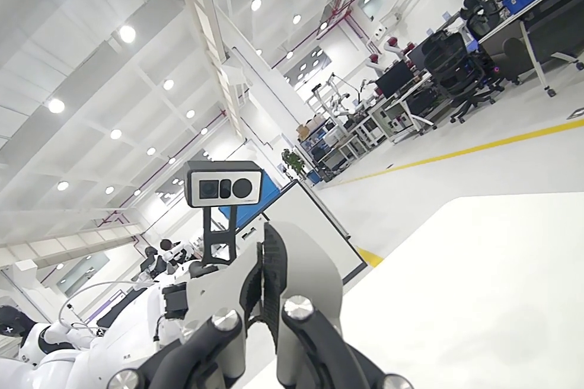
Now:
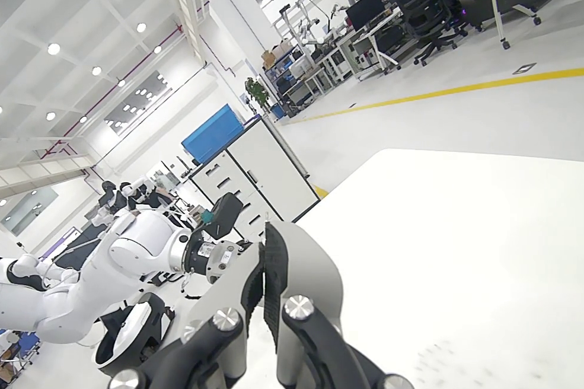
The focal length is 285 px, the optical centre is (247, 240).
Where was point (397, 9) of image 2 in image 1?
[427, 75]
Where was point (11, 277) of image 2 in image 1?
[42, 343]
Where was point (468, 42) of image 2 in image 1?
[507, 96]
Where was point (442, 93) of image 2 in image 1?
[491, 146]
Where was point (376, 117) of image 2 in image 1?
[419, 175]
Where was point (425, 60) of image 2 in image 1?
[462, 118]
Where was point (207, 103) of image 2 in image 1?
hidden
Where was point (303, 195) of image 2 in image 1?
[346, 257]
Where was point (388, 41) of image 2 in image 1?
[420, 104]
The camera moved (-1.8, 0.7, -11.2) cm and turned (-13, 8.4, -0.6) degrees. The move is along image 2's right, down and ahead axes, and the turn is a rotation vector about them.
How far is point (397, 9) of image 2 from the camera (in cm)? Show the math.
Same point in image 1: (427, 75)
Lens distortion: too large to triangulate
Depth ≈ 408.3 cm
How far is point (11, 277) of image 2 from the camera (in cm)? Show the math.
Same point in image 1: (42, 343)
Lens distortion: too large to triangulate
Depth ≈ 177.8 cm
